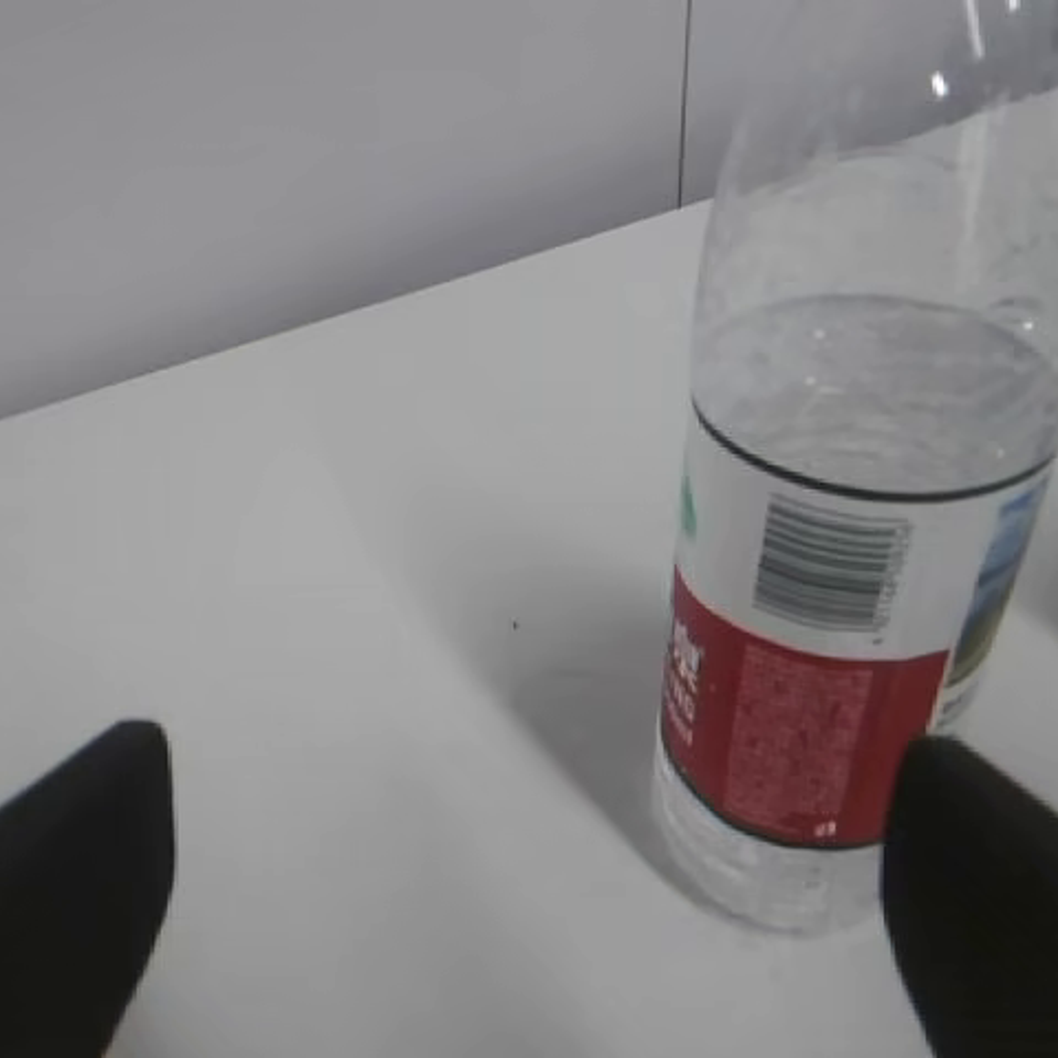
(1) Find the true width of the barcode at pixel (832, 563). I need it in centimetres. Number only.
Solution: 2.1
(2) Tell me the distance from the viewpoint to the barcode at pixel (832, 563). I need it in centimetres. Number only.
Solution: 17.5
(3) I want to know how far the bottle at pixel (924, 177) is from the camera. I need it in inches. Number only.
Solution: 6.3
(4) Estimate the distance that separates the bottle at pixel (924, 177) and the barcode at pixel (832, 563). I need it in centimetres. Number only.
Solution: 6.0
